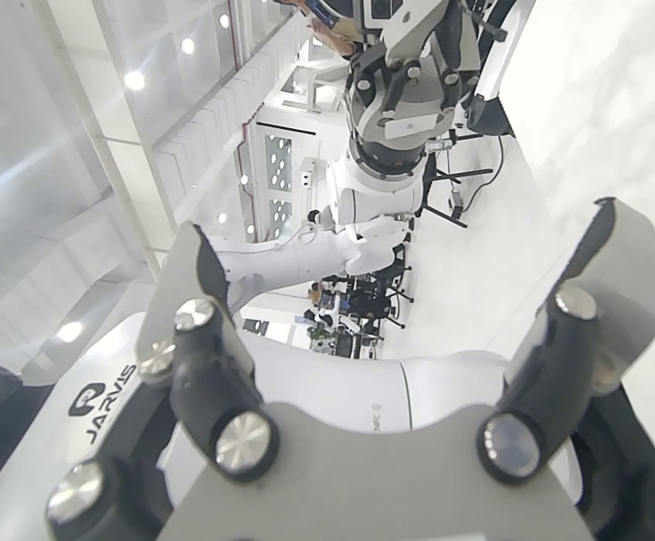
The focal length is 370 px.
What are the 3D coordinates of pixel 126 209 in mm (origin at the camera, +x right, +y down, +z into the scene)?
(-2294, -792, 4488)

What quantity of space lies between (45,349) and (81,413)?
16.298 ft

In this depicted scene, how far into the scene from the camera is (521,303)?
166.1 centimetres

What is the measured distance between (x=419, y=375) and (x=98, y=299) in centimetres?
525.5

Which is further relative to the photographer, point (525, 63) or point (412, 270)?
point (412, 270)

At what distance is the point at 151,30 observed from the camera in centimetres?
396.0

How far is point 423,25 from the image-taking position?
0.511 ft

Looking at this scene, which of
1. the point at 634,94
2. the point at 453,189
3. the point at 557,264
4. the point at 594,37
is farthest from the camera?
the point at 453,189

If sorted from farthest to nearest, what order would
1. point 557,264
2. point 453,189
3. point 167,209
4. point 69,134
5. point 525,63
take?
point 167,209, point 69,134, point 453,189, point 557,264, point 525,63

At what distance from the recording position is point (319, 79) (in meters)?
5.532

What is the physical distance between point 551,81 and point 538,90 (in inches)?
1.18

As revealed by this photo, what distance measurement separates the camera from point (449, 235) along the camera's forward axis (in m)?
3.073

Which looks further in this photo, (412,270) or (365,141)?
(412,270)

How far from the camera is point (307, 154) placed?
5.694 meters

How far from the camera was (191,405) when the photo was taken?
0.075 m

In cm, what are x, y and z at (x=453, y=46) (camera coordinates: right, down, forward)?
(6.7, -11.8, 15.6)

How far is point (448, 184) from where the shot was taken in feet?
10.541

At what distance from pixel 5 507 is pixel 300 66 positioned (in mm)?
6487

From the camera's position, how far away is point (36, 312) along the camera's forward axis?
4228 millimetres

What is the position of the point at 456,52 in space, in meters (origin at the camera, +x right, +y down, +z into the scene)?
(0.069, -0.116, 0.158)

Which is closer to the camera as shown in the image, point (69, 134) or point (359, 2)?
point (359, 2)

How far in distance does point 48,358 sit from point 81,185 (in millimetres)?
1882

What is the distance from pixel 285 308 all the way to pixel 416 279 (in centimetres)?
207.6
